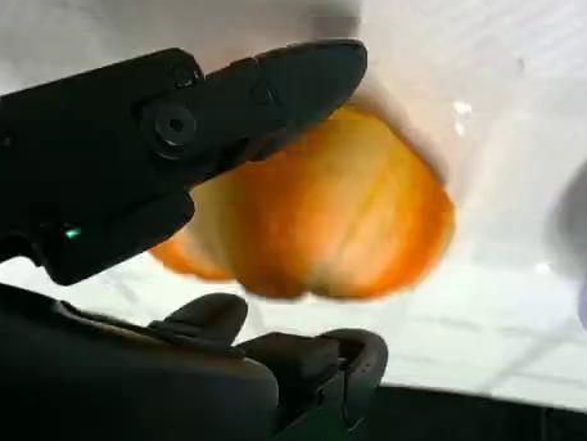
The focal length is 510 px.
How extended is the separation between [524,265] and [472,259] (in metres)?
0.021

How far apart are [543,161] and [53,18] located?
138 mm

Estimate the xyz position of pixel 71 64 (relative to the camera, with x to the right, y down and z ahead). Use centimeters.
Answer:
(-6.3, -4.4, 14.4)

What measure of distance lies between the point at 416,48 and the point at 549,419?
686 mm

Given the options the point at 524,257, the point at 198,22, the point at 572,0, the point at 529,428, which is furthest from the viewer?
the point at 529,428

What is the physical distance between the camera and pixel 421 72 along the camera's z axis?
124mm

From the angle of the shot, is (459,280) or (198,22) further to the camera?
(459,280)

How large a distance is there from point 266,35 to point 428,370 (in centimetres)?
31.4

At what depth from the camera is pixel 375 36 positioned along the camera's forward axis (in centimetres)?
11.8

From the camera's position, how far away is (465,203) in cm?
17.0

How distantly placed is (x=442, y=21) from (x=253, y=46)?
4.5cm

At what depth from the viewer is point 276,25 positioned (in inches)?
4.73

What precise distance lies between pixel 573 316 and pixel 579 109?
0.150 metres

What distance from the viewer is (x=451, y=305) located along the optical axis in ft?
0.827

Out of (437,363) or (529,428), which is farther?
(529,428)

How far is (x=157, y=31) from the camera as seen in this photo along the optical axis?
5.05 inches

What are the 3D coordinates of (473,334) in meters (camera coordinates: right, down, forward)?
(0.103, 0.066, 0.286)

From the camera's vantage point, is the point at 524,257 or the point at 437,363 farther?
the point at 437,363

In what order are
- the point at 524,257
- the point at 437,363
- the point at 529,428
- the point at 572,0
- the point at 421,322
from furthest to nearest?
the point at 529,428 → the point at 437,363 → the point at 421,322 → the point at 524,257 → the point at 572,0

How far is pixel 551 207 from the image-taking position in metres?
0.164

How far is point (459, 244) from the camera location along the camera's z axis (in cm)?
19.6

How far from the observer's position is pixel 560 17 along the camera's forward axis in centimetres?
10.5

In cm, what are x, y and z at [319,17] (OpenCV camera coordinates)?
(0.6, -4.6, 11.6)
